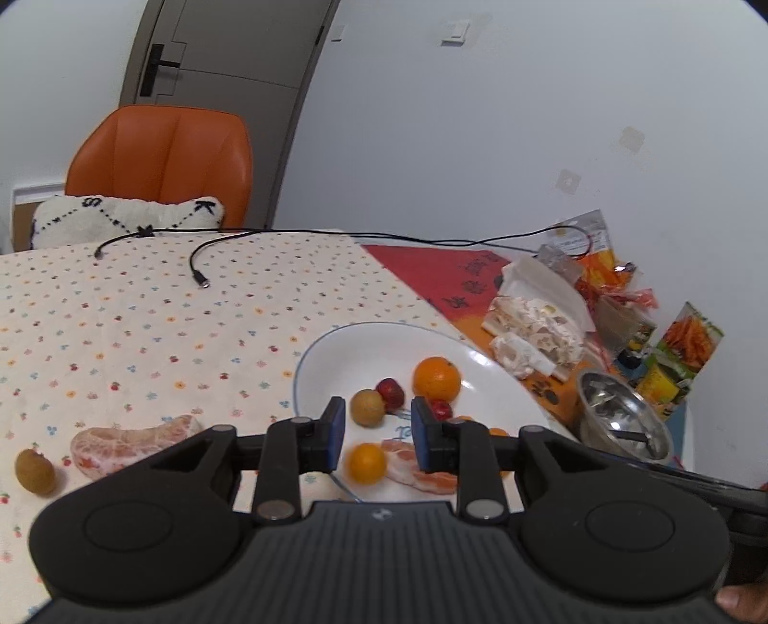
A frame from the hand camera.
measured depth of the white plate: 0.297 meters
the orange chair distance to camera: 0.667 meters
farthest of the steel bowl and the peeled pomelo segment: the steel bowl
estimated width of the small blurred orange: 0.025 meters
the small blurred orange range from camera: 0.194 meters
